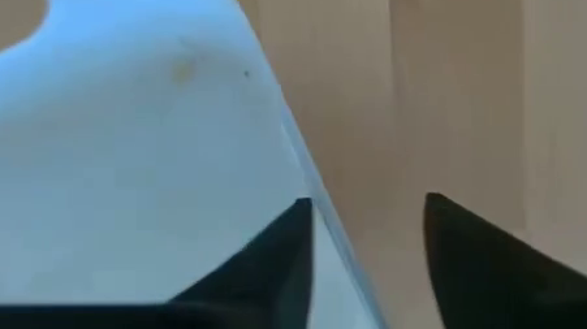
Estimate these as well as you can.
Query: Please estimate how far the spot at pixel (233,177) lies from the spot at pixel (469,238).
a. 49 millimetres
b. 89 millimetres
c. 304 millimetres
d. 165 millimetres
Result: b. 89 millimetres
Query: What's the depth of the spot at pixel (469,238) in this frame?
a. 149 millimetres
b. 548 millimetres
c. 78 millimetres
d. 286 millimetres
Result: c. 78 millimetres
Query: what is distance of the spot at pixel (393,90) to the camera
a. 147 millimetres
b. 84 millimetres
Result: a. 147 millimetres
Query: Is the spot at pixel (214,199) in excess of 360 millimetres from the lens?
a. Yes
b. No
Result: b. No
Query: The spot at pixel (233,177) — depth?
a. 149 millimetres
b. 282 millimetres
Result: a. 149 millimetres
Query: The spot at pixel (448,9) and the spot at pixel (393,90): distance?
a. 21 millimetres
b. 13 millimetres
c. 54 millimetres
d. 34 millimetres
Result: d. 34 millimetres
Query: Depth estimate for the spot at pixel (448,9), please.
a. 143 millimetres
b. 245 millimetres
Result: a. 143 millimetres
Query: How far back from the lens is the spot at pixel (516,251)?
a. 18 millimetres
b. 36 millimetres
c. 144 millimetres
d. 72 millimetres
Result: d. 72 millimetres
